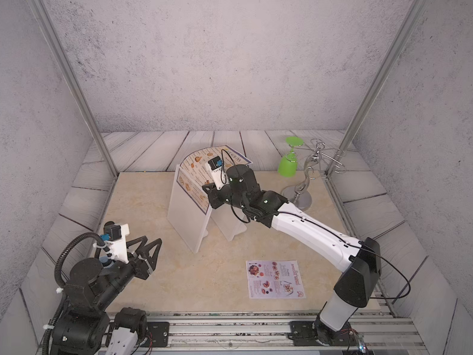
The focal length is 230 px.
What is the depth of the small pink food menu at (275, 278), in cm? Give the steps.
Real span ≈ 14.3 cm
Opposite edges: (274, 259), (276, 298)
Apparent span = √((276 − 274)² + (298 − 259)²) = 39 px
Depth = focal length × real span ÷ apparent span = 230 × 14.3 ÷ 39 = 84.3 cm
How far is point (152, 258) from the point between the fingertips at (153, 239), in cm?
6.1
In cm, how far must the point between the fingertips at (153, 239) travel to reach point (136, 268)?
10.5
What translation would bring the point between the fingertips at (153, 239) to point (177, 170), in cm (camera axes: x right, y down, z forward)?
2.8, -20.9, 25.8
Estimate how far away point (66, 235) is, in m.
0.85
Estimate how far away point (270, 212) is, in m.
0.53
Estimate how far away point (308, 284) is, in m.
0.85
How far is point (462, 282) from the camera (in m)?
0.61
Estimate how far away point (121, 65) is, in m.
0.86
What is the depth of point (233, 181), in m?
0.57
